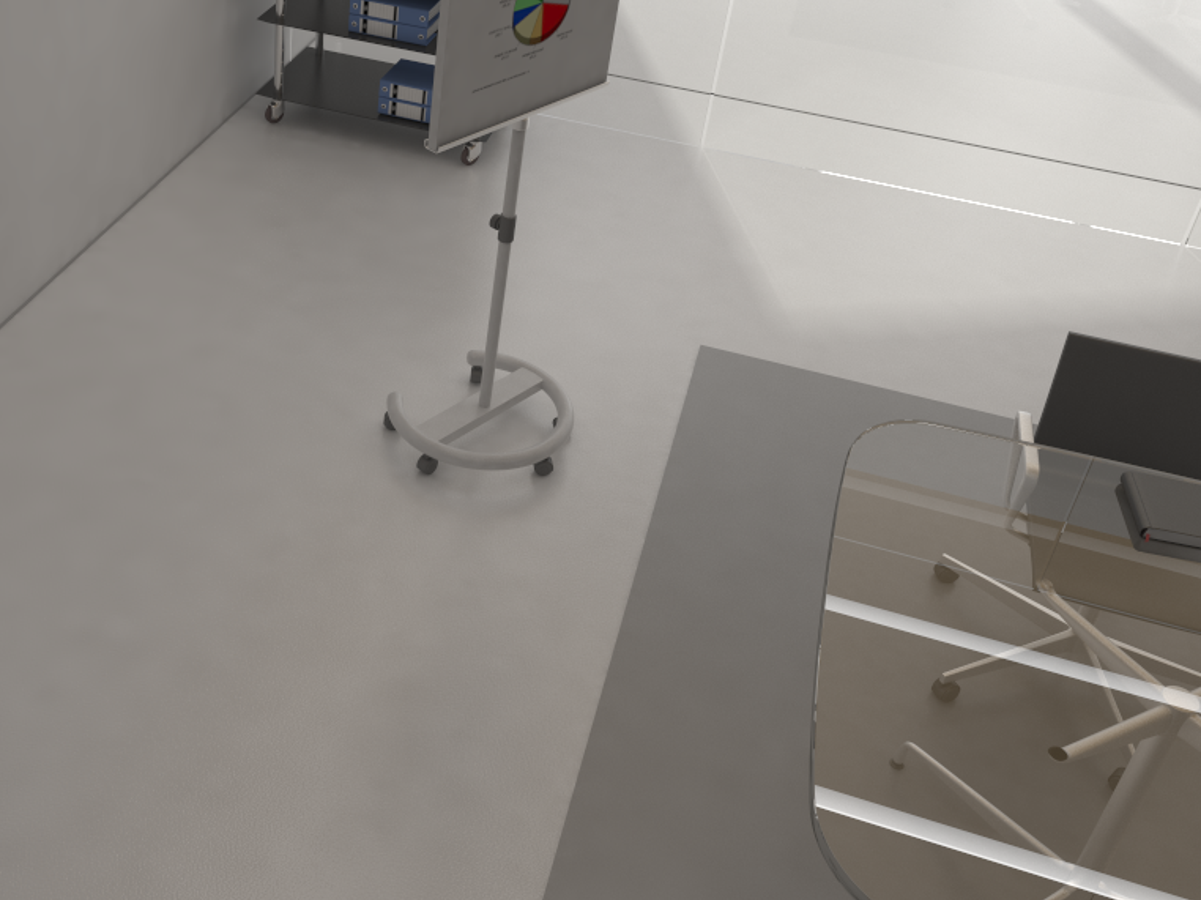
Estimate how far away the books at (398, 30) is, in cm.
554.1
